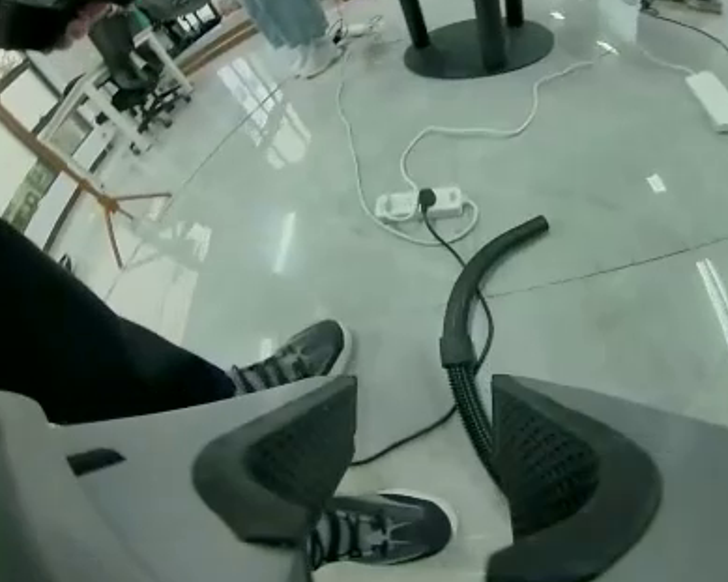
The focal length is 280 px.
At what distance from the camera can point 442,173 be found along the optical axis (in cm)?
57.0

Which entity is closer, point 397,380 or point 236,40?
point 397,380

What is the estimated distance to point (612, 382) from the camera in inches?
12.21

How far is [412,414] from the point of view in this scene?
1.420 ft

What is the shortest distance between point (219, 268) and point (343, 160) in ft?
1.49

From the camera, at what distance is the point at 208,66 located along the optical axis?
2585 millimetres

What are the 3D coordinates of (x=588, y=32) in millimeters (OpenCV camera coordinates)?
(774, -913, 544)

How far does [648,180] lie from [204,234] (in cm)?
119.4

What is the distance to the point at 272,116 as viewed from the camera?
1.05 m

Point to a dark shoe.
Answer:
[382,528]

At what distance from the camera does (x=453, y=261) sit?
0.49 m

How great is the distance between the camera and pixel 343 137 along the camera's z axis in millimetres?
775

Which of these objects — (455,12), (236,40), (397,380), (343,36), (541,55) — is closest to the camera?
(397,380)

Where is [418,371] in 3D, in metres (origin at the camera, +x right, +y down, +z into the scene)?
(0.084, 0.132, 0.453)

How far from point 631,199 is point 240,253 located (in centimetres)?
92.0

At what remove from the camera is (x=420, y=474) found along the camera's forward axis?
1.303 feet

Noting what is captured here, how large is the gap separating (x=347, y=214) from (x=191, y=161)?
1089mm

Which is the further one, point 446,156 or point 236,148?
point 236,148
